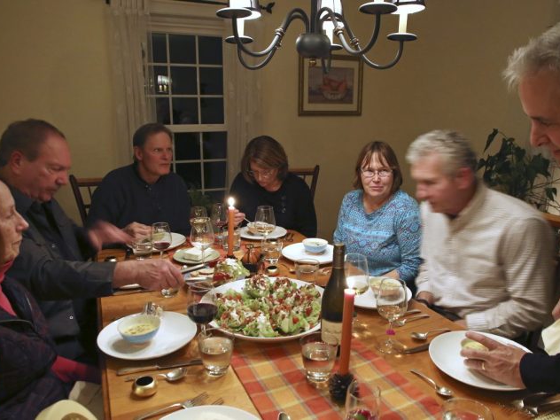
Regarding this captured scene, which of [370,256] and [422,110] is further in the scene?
[422,110]

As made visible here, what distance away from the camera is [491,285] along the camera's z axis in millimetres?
1558

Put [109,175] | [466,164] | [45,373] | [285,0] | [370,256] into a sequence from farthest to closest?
[285,0], [109,175], [370,256], [466,164], [45,373]

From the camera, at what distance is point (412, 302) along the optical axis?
59.6 inches

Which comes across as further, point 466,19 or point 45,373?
point 466,19

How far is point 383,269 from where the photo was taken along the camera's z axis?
222 cm

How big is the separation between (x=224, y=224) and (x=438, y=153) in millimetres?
1258

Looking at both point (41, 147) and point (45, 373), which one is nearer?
point (45, 373)

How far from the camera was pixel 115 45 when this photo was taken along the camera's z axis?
339 centimetres

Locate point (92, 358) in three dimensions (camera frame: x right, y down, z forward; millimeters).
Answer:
(-741, 587, 1642)

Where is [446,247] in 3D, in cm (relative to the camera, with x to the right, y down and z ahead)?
(68, 15, 170)

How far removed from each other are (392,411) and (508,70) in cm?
89

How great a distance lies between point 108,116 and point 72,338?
2.42 m

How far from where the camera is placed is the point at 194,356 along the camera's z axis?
1173 millimetres

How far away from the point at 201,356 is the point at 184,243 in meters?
1.26

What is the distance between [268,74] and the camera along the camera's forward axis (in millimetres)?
3976

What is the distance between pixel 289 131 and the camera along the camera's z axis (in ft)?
13.7

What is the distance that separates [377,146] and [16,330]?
5.92 ft

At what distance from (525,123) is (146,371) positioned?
3528 mm

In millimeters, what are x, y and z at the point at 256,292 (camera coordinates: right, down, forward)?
(-80, 283, 1423)

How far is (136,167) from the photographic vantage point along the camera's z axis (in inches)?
107

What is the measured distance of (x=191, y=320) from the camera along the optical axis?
1.24 m

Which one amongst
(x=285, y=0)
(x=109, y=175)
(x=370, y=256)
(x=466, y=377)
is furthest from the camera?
(x=285, y=0)
